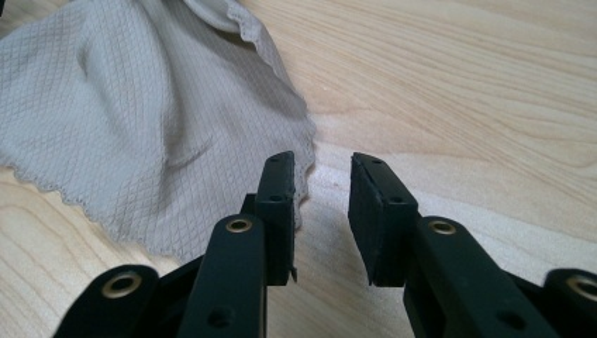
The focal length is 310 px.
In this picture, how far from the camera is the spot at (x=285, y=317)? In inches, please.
Close to 4.2 inches.

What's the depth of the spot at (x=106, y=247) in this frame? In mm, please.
Approximately 121 millimeters.

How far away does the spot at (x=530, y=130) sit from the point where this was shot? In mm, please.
It's 134 millimeters away.

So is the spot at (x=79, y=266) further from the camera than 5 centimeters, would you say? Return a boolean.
true

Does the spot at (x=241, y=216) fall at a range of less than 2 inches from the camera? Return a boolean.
false

